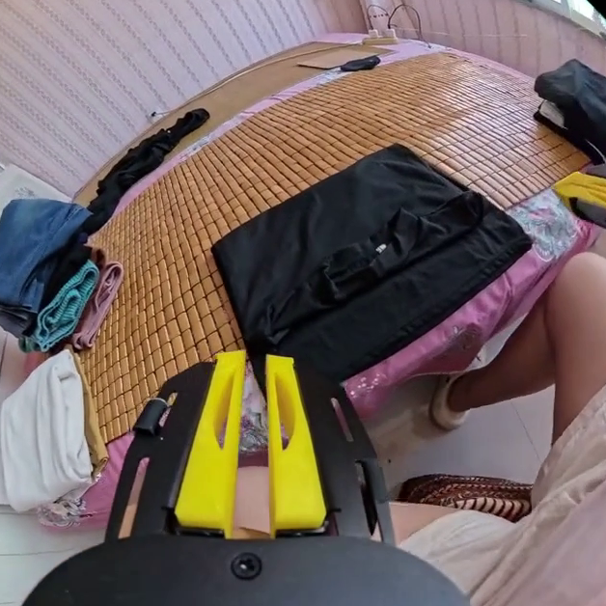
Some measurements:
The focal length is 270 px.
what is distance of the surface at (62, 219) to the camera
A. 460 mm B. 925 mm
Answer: A. 460 mm
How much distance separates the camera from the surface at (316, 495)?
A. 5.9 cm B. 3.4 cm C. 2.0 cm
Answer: A. 5.9 cm
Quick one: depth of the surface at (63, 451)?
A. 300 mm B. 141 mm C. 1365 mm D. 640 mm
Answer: A. 300 mm
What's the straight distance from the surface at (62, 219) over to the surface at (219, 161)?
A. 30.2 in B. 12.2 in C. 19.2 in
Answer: C. 19.2 in
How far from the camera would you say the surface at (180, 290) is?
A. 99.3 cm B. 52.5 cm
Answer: B. 52.5 cm
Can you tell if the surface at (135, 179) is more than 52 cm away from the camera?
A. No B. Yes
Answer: B. Yes
